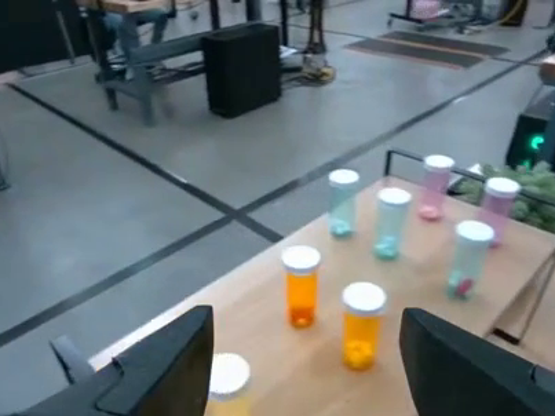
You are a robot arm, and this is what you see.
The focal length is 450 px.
Does a rightward nudge carry the pink bottle @ column 435, row 163 toward the centre or away from the centre of the image?
Answer: Away from the centre.
As the camera sees it, are both 'the gripper isn't right of the white cap @ column 362, row 294' and 'the white cap @ column 362, row 294 isn't left of the gripper' true?
Answer: Yes.
